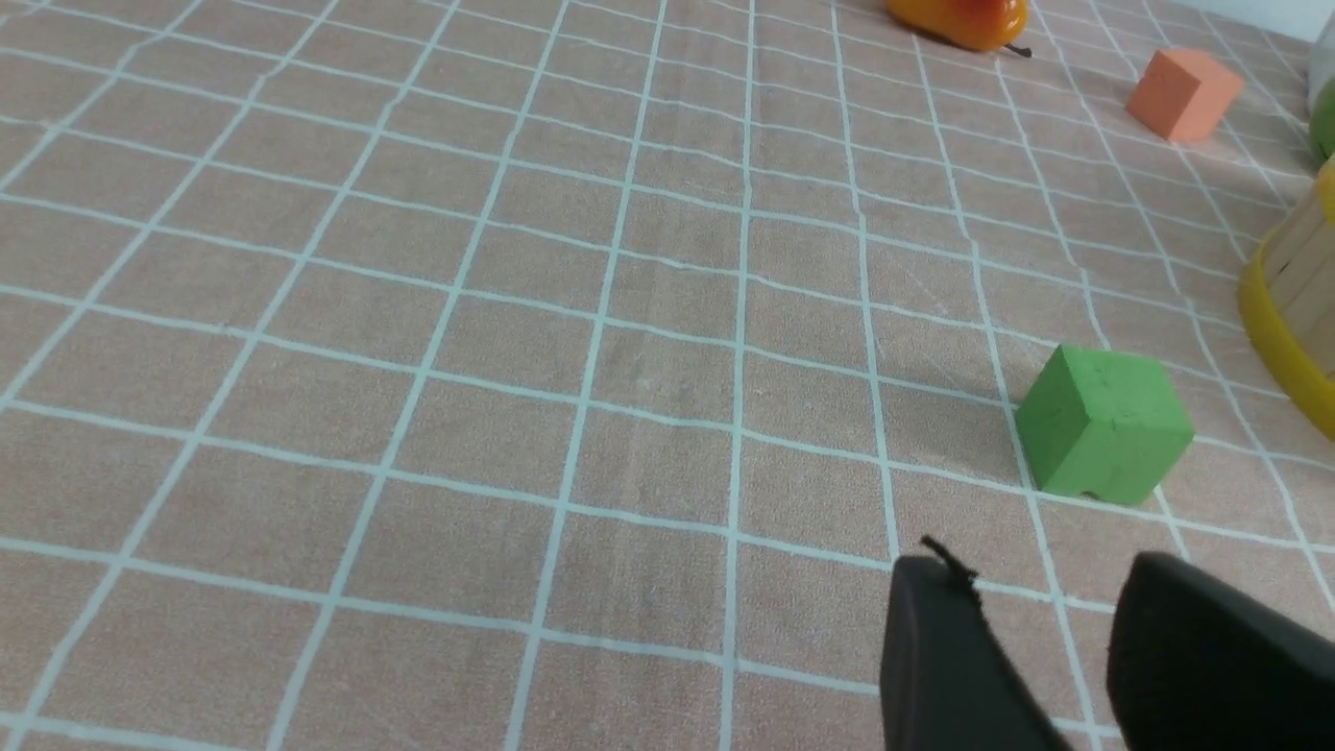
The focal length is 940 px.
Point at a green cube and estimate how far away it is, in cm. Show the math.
Position in the image: (1103, 437)
Endpoints: (1015, 412), (1192, 440)
Size in the image = √((1192 - 1015)² + (440 - 412)²) = 179 px
Physical size ≈ 5.1 cm
Distance from the camera = focal length × physical size / size in the image = 940 × 5.1 / 179 = 26.8 cm
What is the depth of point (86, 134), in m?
0.314
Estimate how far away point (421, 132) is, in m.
0.355
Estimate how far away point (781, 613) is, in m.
0.235
